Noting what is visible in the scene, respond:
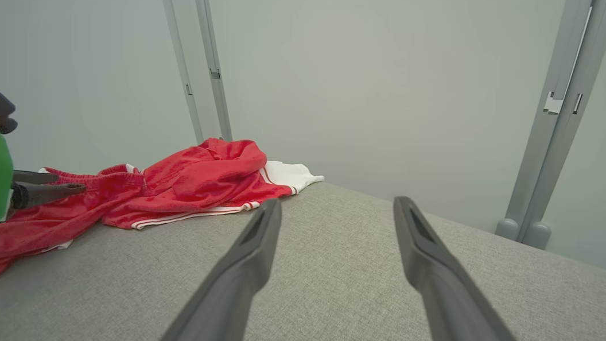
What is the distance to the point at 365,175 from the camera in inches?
29.11

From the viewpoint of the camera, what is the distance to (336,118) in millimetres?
743

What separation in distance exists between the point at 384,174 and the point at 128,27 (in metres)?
0.785

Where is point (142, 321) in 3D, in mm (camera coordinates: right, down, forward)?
(-135, 127, 241)

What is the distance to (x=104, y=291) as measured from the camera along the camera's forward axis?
27.8 centimetres

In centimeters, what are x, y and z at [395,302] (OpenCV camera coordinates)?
(7.8, 11.2, 22.9)

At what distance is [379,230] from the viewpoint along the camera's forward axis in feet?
1.088

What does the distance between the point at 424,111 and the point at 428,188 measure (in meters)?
0.174

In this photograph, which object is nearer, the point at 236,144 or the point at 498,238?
the point at 498,238

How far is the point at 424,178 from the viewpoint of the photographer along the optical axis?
630 mm

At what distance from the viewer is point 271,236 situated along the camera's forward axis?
0.301 ft

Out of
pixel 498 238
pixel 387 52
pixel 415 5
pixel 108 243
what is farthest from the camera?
pixel 387 52

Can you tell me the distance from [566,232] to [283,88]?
29.10 inches

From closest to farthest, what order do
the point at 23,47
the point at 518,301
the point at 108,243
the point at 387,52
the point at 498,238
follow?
the point at 518,301
the point at 498,238
the point at 108,243
the point at 387,52
the point at 23,47

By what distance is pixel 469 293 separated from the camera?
6.4cm

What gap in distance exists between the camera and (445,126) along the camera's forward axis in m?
0.564

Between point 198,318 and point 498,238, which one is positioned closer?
point 198,318

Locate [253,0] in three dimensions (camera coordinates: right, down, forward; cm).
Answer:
(-13.1, -46.1, 79.6)

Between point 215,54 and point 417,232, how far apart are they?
1.035m

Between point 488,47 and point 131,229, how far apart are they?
62.2 cm

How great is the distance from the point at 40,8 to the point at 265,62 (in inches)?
20.43

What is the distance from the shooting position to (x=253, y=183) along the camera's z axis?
41.0 centimetres

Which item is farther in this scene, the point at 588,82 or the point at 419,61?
the point at 419,61
